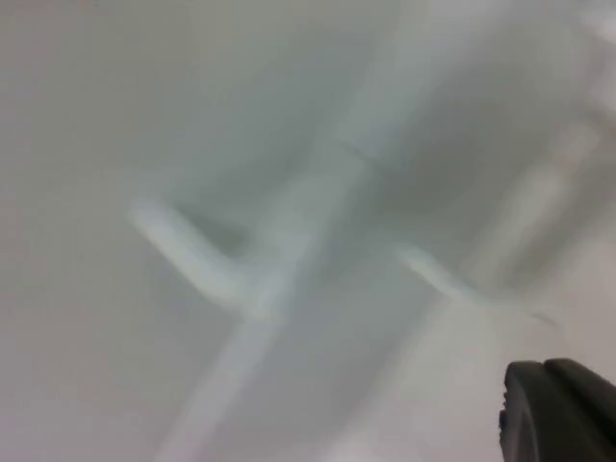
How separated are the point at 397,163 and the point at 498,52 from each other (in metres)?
0.04

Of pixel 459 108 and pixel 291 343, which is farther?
pixel 291 343

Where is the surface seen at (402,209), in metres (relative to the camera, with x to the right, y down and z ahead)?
(0.029, -0.010, 0.189)

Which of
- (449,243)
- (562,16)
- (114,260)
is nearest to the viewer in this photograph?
(562,16)

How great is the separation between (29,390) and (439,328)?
0.15 meters

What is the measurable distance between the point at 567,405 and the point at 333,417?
12.6 cm

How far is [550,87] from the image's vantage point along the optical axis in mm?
170

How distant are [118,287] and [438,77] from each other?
13.1 centimetres

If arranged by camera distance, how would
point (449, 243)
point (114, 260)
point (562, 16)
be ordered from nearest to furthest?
point (562, 16) < point (449, 243) < point (114, 260)

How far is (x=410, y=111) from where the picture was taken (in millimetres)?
188

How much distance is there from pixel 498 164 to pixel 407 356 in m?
0.07

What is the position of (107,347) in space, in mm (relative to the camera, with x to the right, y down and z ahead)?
(-74, 38, 215)

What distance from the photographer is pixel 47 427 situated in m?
0.22

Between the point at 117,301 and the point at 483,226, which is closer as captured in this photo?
the point at 483,226

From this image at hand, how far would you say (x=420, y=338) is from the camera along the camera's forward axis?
0.670 ft

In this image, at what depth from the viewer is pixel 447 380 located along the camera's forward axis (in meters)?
0.20

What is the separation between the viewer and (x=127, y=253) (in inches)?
8.36

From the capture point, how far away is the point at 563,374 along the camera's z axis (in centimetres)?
10.9

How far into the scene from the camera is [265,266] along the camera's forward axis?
21.5cm

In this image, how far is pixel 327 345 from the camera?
204mm

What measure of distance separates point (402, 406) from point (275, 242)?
73mm

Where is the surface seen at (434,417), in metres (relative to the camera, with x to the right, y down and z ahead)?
(0.042, 0.059, 0.201)
